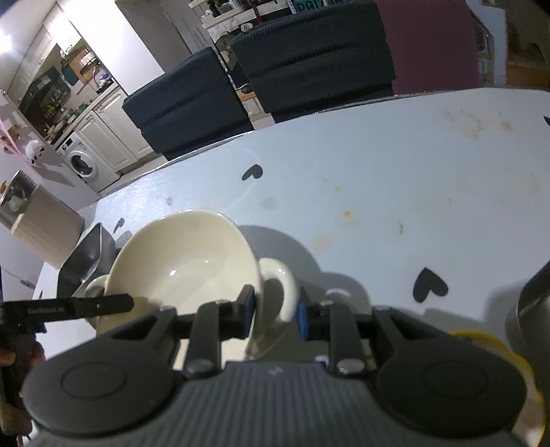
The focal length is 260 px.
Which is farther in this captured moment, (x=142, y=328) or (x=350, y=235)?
(x=350, y=235)

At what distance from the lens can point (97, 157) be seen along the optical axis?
2209 mm

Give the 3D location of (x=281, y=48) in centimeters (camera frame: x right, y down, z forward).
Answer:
(1.1, -46.5, 51.8)

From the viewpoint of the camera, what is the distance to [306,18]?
1.462 feet

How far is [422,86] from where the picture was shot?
40.33 inches

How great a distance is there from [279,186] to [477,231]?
20.1 cm

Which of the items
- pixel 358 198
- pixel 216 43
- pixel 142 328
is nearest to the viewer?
pixel 142 328

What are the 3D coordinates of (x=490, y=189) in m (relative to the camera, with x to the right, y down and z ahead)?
(0.193, -0.041, 0.170)

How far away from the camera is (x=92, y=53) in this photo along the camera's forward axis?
4.372ft

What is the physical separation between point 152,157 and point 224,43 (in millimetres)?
1410

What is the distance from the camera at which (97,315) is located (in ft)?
0.57

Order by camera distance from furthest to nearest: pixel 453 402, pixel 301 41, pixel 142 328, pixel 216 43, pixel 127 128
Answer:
1. pixel 127 128
2. pixel 216 43
3. pixel 301 41
4. pixel 142 328
5. pixel 453 402

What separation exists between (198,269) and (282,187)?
0.12 m

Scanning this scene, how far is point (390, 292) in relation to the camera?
0.17 metres

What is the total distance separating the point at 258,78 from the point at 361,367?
70.1 centimetres

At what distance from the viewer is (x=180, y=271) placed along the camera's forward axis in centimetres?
21.6

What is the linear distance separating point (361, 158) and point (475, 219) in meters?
0.13

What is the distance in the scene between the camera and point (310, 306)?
0.330ft

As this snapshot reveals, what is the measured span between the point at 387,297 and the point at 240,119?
698mm

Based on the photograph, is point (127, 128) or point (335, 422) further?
point (127, 128)

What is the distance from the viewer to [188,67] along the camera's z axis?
56.6 centimetres

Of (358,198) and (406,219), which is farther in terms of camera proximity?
(358,198)

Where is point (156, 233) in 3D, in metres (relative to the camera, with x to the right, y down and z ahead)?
(-0.107, -0.001, 0.212)
